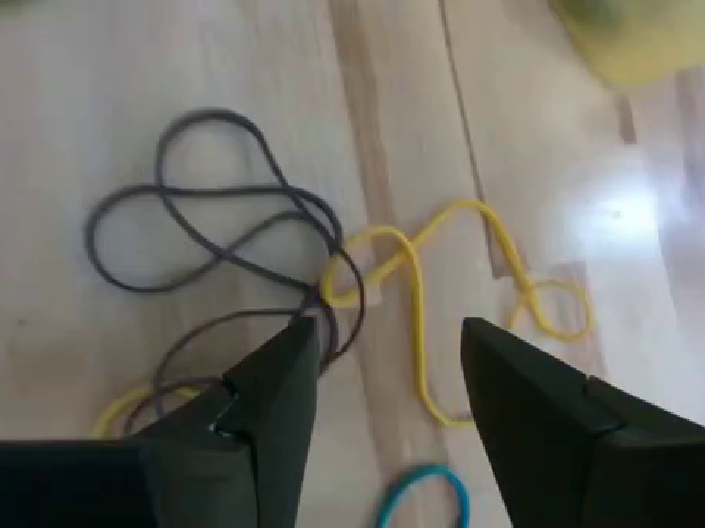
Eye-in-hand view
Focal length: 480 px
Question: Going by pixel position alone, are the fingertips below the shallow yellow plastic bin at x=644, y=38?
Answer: Yes.

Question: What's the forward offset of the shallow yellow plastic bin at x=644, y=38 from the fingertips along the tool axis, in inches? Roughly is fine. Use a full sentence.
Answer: Depth-wise, along the approach, the shallow yellow plastic bin at x=644, y=38 lies in front of the fingers by 4 in.

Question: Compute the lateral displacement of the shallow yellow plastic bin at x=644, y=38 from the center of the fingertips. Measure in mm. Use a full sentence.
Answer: The sideways correction needed to align the end effector with the shallow yellow plastic bin at x=644, y=38 is 95 mm to the right.

